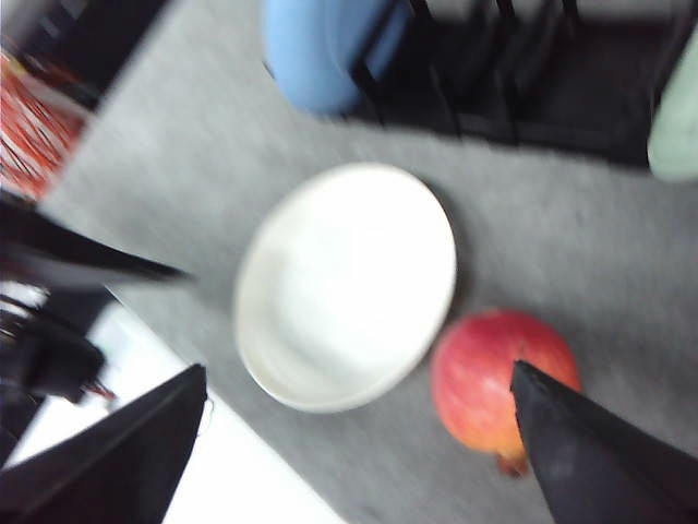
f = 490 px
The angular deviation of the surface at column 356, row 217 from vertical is 66°.
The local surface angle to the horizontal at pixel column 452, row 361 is 24°.
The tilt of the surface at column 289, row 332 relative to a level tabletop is 11°.
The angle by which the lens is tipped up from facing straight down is 40°.
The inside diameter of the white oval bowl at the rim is 19 cm.
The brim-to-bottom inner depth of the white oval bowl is 2 cm.
